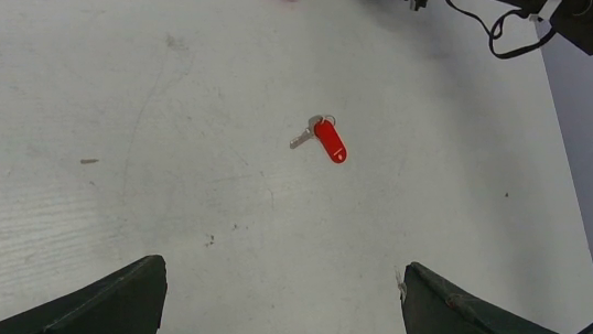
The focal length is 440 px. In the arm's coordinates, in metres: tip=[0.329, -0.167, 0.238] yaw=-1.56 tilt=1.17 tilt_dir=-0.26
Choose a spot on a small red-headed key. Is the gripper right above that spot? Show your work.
Small red-headed key: at (322, 126)
Spot straight below the gripper: (142, 288)
Error right in the picture ≈ 0.161 m
Error up in the picture ≈ 0.168 m
Picture right, in the arm's axes = (cos(yaw), sin(yaw)) = (cos(-1.56), sin(-1.56)) = (0.011, -1.000)
Picture up, in the arm's axes = (-sin(yaw), cos(yaw)) = (1.000, 0.011)
Move = error right · picture right + error up · picture up = 0.161 · (0.011, -1.000) + 0.168 · (1.000, 0.011) = (0.170, -0.159) m
Target = tip + move = (0.329, -0.167) + (0.170, -0.159) = (0.499, -0.326) m
Distance to move = √(0.170² + (-0.159)²) = 0.233 m
Lined up (within 0.02 m)? 0.233 ≥ 0.02, so no
